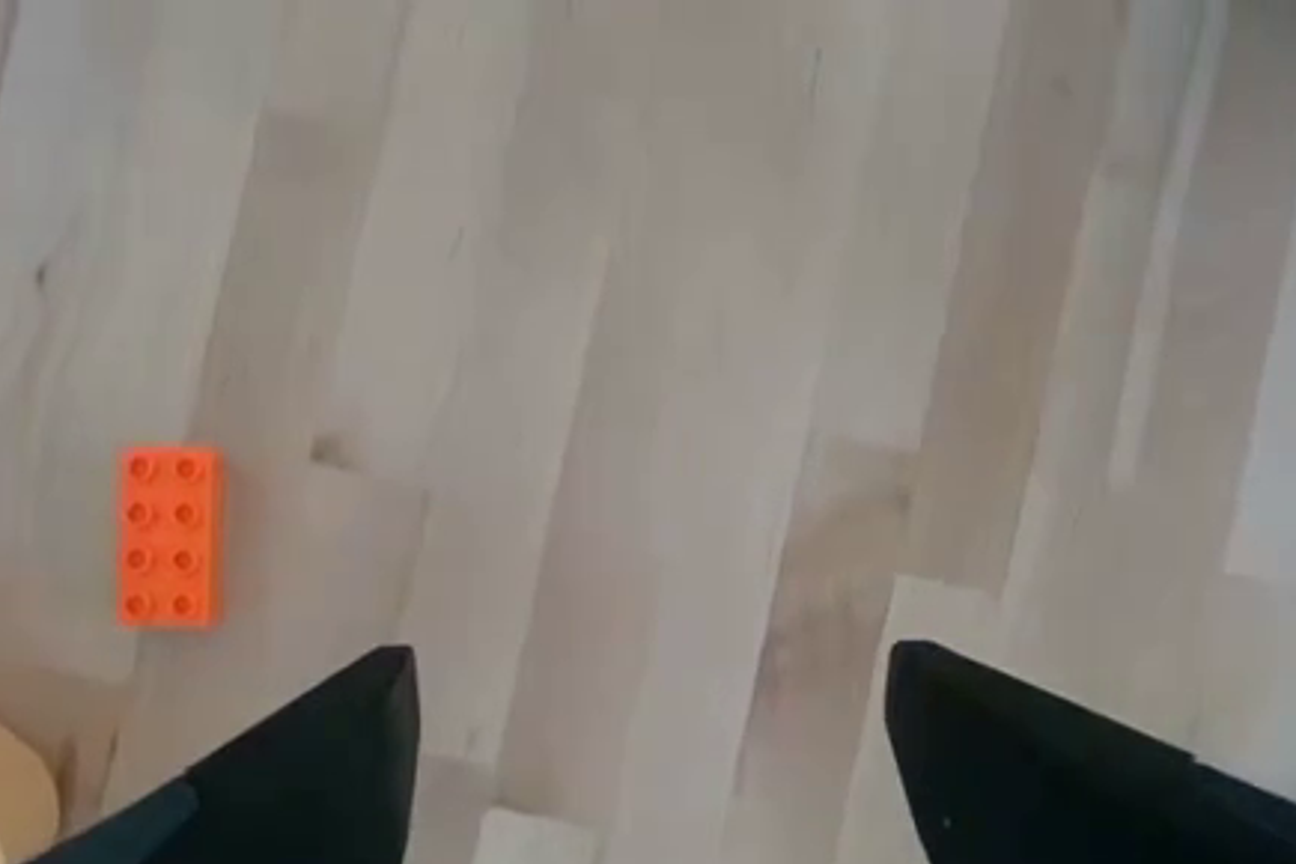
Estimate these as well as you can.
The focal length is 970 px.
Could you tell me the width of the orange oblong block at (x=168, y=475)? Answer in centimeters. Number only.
3
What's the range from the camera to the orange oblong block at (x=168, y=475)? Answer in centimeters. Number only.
34
